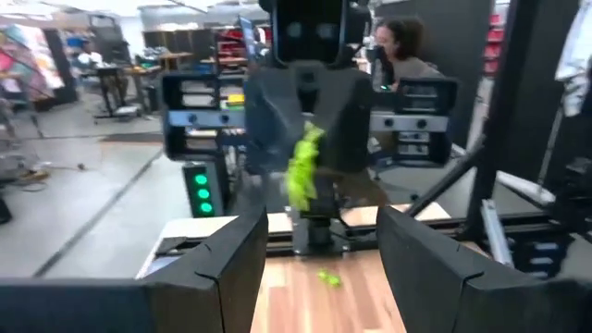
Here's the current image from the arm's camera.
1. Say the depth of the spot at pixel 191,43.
5228mm
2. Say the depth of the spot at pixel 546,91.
2336mm
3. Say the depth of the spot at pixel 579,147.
2219mm
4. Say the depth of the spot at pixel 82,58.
4967mm
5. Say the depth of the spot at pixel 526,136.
2547mm
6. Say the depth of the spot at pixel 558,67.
2235mm
